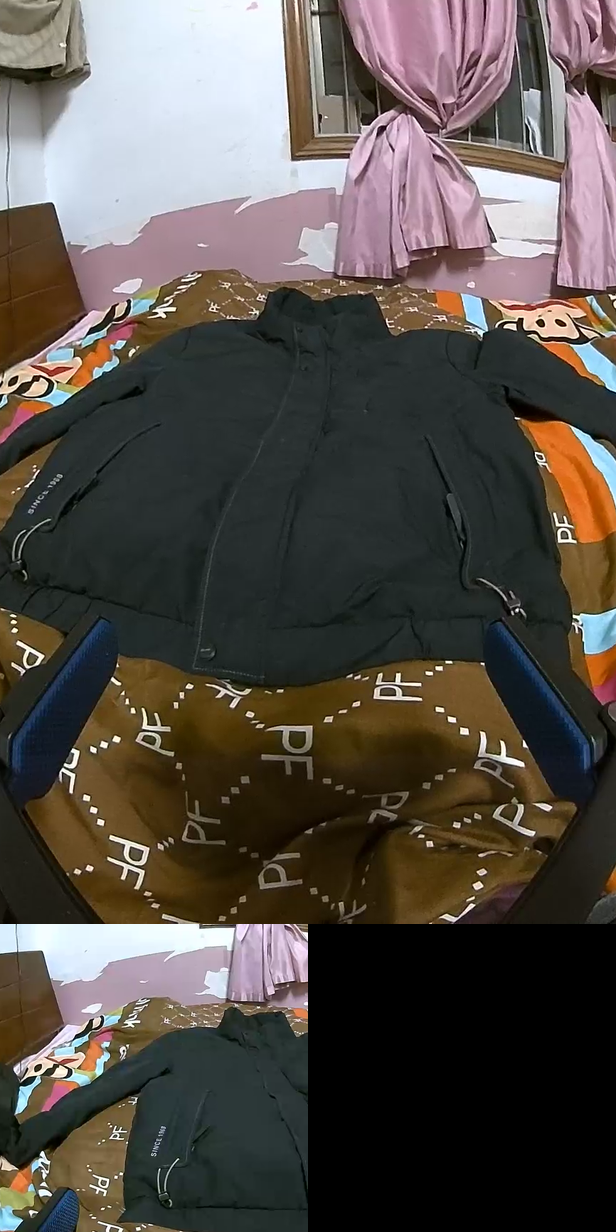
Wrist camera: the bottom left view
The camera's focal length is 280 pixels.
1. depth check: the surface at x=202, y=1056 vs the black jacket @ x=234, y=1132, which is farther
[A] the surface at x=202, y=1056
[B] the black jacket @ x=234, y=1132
A
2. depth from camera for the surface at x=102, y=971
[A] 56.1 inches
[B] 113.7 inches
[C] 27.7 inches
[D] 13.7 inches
A
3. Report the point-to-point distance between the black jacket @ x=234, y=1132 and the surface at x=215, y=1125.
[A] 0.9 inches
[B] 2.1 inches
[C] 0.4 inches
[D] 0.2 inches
A
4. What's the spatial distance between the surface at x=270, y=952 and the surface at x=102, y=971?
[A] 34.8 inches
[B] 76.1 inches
A
